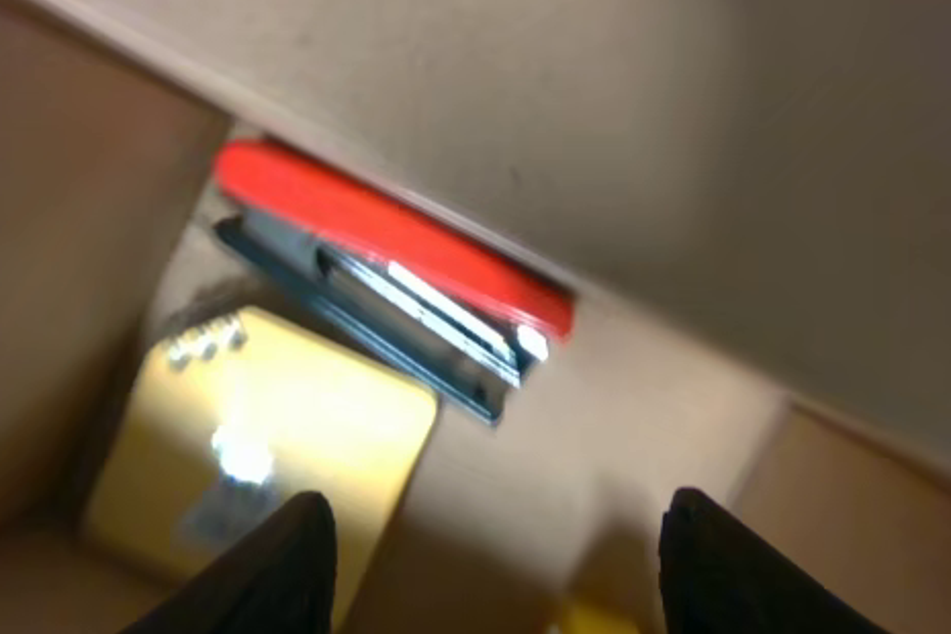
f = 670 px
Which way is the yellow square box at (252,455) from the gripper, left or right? Left, judging by the image.
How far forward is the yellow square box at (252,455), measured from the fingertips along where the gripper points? 77 mm ahead.
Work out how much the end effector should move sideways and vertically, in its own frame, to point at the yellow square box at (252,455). Shift 67 mm left and 44 mm down.
